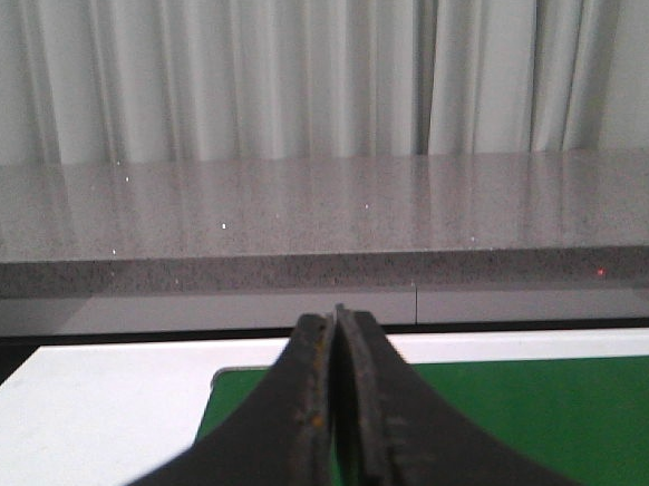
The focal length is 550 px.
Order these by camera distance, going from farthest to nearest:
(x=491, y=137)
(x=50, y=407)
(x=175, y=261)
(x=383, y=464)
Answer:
1. (x=491, y=137)
2. (x=175, y=261)
3. (x=50, y=407)
4. (x=383, y=464)

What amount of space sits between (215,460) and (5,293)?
0.630 meters

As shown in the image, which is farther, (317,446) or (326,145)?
(326,145)

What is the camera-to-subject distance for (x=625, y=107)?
1.131m

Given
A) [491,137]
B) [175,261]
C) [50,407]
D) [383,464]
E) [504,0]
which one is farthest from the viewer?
[491,137]

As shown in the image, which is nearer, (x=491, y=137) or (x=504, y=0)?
(x=504, y=0)

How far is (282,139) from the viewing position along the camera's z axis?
1.147m

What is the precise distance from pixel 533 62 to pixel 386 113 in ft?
1.013

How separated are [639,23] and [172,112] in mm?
962

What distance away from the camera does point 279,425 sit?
0.075 m

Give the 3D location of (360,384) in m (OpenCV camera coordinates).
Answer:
(0.006, 0.023, 0.089)

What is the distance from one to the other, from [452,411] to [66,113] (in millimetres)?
1224

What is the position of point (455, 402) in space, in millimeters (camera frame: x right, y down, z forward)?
(86, 104, 362)

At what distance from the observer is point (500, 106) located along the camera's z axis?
1113 millimetres

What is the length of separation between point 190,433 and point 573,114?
994 millimetres

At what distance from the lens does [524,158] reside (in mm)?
1057

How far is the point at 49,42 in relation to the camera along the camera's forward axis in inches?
42.62

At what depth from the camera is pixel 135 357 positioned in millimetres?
581

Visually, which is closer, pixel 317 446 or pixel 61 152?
pixel 317 446

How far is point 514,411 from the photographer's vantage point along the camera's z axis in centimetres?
35.0

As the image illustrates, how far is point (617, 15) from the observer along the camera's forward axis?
42.15 inches

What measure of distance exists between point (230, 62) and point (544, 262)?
80.7cm

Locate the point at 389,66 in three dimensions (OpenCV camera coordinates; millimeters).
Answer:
(133, -362, 1106)
